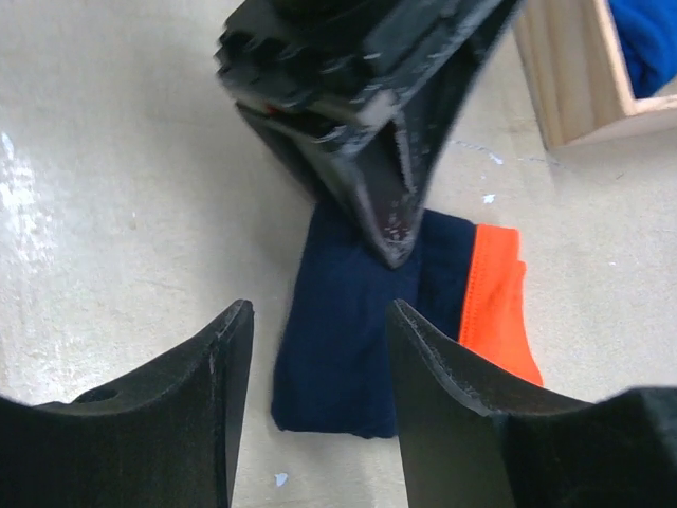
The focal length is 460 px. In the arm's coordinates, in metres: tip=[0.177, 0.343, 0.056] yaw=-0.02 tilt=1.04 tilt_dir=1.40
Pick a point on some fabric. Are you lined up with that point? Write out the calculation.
Fabric: pixel (670, 29)
Where the gripper would land, going straight down: (296, 310)
Error right in the image: about 0.161 m
Error up in the image: about 0.125 m
Image right, in the arm's axes = (cos(yaw), sin(yaw)) = (cos(-0.02), sin(-0.02)) = (1.000, -0.020)
Image up, in the arm's axes = (-sin(yaw), cos(yaw)) = (0.020, 1.000)
Move = error right * image right + error up * image up = 0.161 * (1.000, -0.020) + 0.125 * (0.020, 1.000) = (0.164, 0.122) m
New position = tip + move = (0.177, 0.343) + (0.164, 0.122) = (0.341, 0.465) m
Length of the move = sqrt(0.164^2 + 0.122^2) = 0.204 m
Lined up (within 0.02 m)? 0.204 >= 0.02, so no
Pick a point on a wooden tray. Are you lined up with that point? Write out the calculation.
Wooden tray: pixel (588, 108)
Where the gripper would land, going straight down: (296, 310)
Error right in the image: about 0.132 m
Error up in the image: about 0.094 m
Image right, in the arm's axes = (cos(yaw), sin(yaw)) = (cos(-0.02), sin(-0.02)) = (1.000, -0.020)
Image up, in the arm's axes = (-sin(yaw), cos(yaw)) = (0.020, 1.000)
Move = error right * image right + error up * image up = 0.132 * (1.000, -0.020) + 0.094 * (0.020, 1.000) = (0.134, 0.091) m
New position = tip + move = (0.177, 0.343) + (0.134, 0.091) = (0.311, 0.434) m
Length of the move = sqrt(0.134^2 + 0.091^2) = 0.162 m
Lined up (within 0.02 m)? 0.162 >= 0.02, so no
